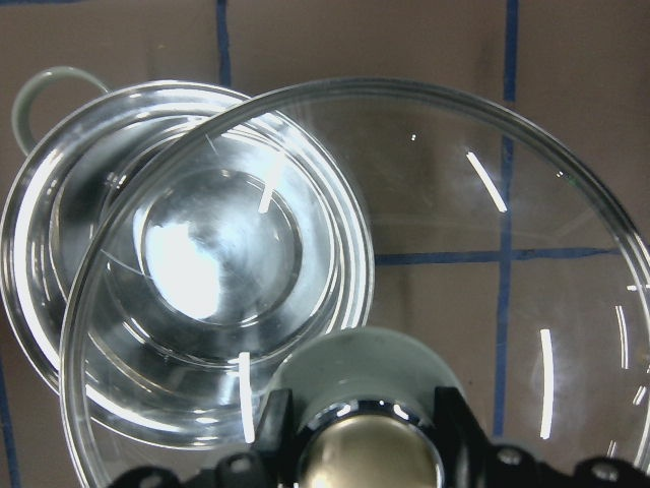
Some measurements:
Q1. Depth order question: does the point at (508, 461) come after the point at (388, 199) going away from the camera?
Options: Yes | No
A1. No

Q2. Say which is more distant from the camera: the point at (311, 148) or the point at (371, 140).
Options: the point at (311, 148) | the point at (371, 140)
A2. the point at (371, 140)

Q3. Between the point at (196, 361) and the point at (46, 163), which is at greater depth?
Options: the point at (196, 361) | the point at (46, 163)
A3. the point at (196, 361)

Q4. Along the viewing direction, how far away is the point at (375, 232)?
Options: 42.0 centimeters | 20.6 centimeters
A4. 42.0 centimeters

